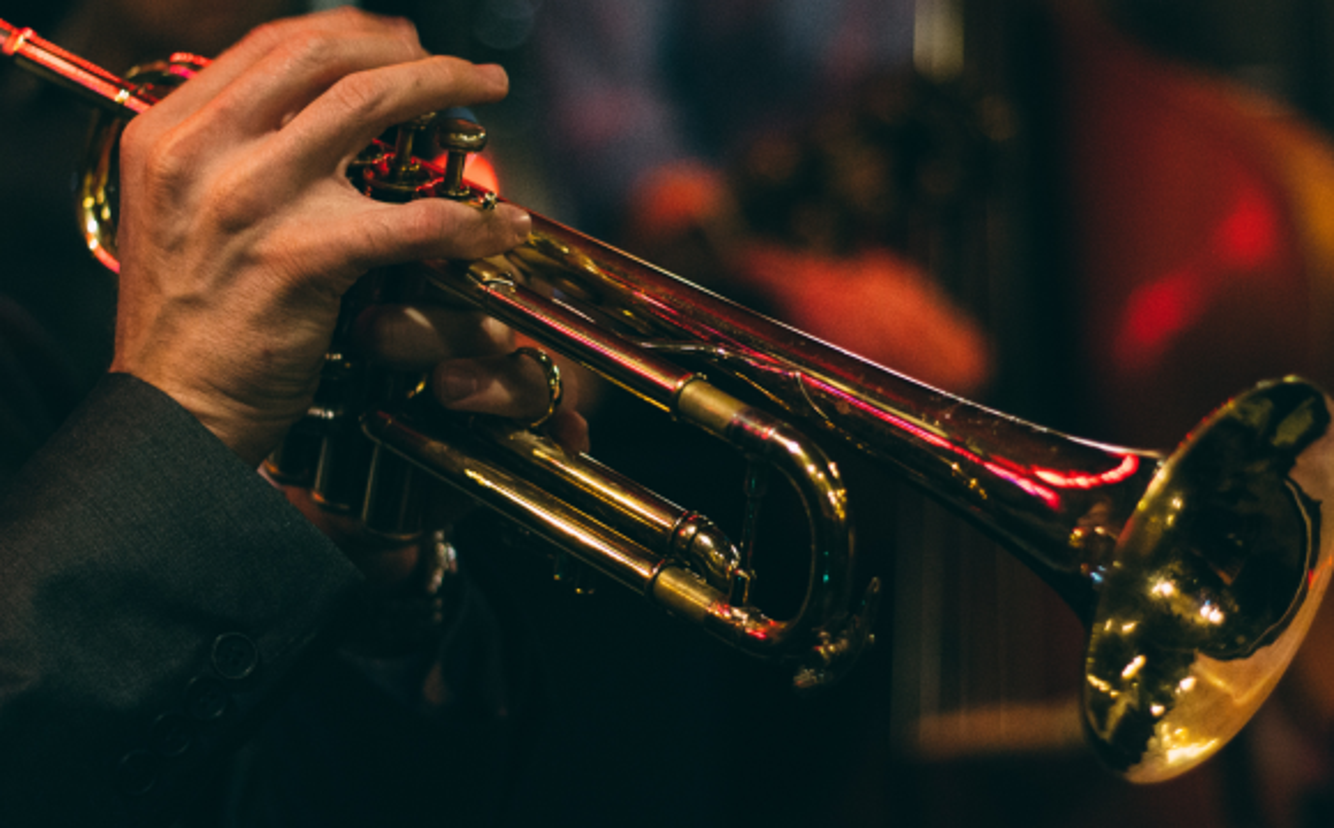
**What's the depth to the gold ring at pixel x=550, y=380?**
Maybe 35.0 cm.

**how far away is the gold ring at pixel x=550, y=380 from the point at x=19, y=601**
Around 16.5 cm, point to point.

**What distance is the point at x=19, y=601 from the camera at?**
It's about 26.3 cm away.

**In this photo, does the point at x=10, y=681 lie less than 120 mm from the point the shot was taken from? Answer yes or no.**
No.

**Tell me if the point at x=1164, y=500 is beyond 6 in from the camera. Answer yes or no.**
Yes.

